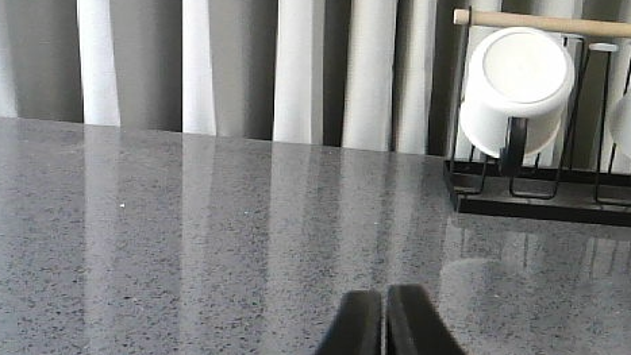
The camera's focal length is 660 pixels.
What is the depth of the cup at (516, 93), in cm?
54.5
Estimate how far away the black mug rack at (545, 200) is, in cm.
60.8
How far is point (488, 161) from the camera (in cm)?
69.4
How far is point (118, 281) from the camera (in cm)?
42.6
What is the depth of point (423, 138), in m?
0.80
